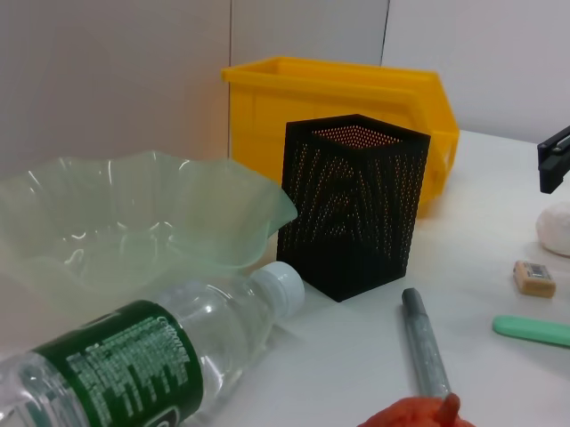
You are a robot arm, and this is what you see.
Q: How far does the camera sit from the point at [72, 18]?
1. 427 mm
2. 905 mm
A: 1.
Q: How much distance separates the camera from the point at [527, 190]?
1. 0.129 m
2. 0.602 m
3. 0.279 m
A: 2.
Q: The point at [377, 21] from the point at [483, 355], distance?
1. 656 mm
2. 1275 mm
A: 1.
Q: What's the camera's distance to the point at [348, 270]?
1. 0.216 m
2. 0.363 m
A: 2.
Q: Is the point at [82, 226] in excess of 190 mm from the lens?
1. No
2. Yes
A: 2.
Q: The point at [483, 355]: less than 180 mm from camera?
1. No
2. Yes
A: 1.
